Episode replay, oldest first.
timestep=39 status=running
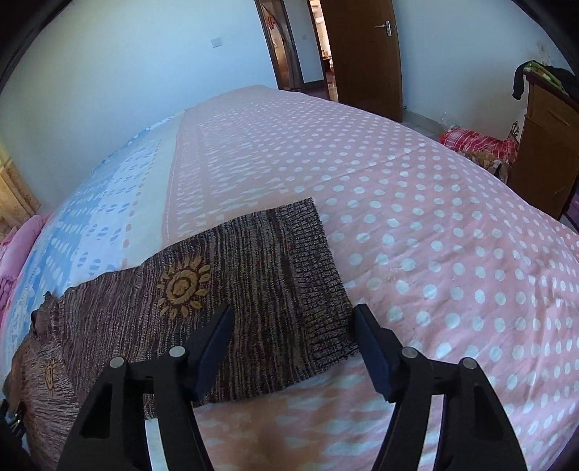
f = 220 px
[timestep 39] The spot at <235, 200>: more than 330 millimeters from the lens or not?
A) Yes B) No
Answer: B) No
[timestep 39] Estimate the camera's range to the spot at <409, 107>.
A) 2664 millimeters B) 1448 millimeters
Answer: B) 1448 millimeters
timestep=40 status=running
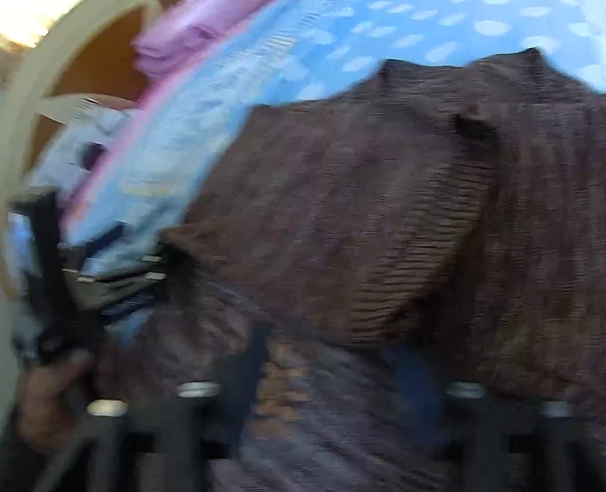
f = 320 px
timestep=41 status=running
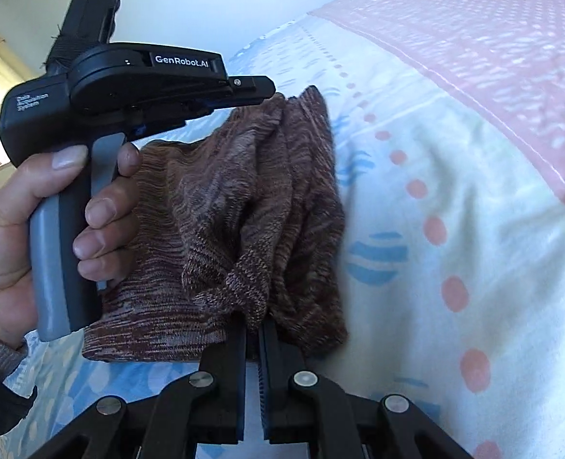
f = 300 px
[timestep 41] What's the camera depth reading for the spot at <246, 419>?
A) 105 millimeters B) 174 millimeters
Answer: A) 105 millimeters
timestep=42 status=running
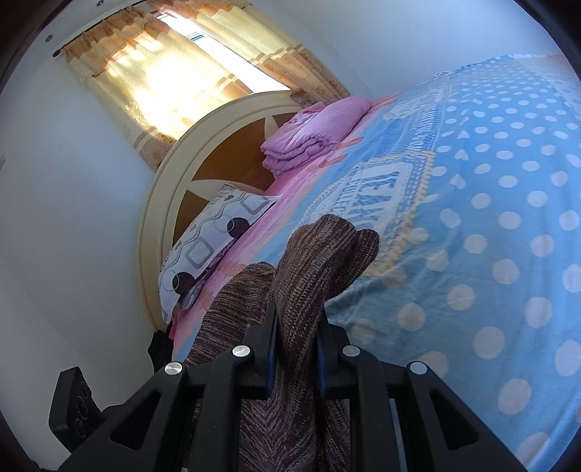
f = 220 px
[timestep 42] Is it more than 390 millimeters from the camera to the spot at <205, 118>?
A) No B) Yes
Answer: B) Yes
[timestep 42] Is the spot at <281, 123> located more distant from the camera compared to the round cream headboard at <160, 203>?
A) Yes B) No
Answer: A) Yes
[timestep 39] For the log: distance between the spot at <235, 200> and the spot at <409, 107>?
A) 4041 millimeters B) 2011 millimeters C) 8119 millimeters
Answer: B) 2011 millimeters
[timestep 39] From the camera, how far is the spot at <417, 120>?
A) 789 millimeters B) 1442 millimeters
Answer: B) 1442 millimeters
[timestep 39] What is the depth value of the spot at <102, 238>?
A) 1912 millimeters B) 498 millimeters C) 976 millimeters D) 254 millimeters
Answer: D) 254 millimeters
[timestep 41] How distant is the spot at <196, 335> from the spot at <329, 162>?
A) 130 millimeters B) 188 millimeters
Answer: A) 130 millimeters
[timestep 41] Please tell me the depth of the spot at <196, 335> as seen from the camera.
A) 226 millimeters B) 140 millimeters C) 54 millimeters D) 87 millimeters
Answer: B) 140 millimeters
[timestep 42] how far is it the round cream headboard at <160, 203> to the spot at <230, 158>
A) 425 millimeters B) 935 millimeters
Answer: A) 425 millimeters
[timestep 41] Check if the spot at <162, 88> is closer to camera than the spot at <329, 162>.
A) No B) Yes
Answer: B) Yes
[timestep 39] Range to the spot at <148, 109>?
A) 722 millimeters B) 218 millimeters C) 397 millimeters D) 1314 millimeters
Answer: D) 1314 millimeters
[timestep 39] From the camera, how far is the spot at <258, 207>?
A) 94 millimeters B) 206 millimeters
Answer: B) 206 millimeters
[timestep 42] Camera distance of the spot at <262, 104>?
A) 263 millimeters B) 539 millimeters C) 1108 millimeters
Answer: C) 1108 millimeters
